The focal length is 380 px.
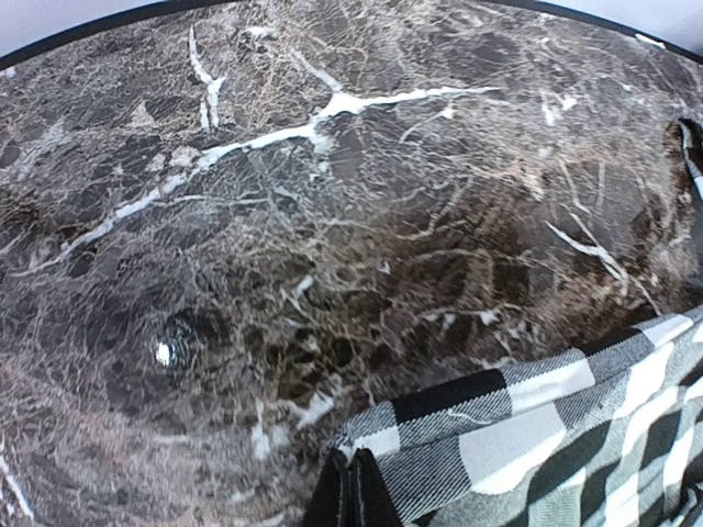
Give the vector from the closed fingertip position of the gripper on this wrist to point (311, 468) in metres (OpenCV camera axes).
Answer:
(-0.016, 0.039, 0.063)

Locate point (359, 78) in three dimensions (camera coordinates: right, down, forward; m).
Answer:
(0.009, -0.099, 0.185)

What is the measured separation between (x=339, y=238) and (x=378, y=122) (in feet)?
0.21

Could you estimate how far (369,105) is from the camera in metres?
0.18

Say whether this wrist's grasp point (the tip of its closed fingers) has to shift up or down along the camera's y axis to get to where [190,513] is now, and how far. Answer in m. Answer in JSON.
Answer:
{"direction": "down", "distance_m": 0.063}

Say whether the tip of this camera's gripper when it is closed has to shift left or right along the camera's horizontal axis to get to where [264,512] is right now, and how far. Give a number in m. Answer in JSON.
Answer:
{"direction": "left", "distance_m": 0.039}

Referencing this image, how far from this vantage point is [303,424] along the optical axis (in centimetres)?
15.7

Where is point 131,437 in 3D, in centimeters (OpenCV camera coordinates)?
(-9.7, 7.9, 14.2)

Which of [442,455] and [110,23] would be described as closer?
[442,455]

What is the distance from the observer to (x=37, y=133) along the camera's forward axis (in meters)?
0.15

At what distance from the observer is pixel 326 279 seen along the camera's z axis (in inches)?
6.61

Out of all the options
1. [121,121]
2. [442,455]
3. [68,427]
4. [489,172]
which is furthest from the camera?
[489,172]

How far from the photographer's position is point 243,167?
0.17m

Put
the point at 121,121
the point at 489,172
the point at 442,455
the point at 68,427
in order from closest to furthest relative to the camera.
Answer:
the point at 442,455
the point at 68,427
the point at 121,121
the point at 489,172

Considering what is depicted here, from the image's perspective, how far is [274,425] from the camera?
0.15 m

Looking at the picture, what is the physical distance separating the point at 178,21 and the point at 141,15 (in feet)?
0.09

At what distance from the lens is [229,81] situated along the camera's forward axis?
17.2 cm

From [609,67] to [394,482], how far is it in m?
0.34

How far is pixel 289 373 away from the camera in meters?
0.16

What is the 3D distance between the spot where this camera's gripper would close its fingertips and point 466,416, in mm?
38

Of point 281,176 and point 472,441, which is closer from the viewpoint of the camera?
point 472,441

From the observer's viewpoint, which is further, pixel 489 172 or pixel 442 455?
pixel 489 172

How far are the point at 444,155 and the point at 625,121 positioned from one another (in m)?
0.18

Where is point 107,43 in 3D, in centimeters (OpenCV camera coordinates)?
(-13.6, -12.9, 16.3)

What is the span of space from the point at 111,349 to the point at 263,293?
0.251 ft

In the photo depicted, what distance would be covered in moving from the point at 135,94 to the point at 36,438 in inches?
7.25

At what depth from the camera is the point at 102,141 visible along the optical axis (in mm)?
157
